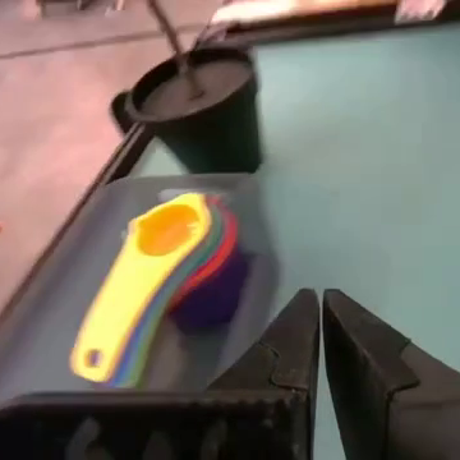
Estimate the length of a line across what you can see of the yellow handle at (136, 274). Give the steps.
Physical size: about 13.3 cm
Edge pixels: (73, 370), (192, 193)
Apparent size = sqrt((192 - 73)^2 + (370 - 193)^2) = 213 px
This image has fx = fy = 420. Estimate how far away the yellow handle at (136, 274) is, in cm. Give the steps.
Distance from the camera = focal length * physical size / apparent size = 420 * 13.3 / 213 = 26.2 cm
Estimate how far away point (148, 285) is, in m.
0.250
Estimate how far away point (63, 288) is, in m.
0.366
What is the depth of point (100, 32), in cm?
328.4
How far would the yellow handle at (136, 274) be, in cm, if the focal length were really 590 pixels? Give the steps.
Distance from the camera = focal length * physical size / apparent size = 590 * 13.3 / 213 = 36.8 cm
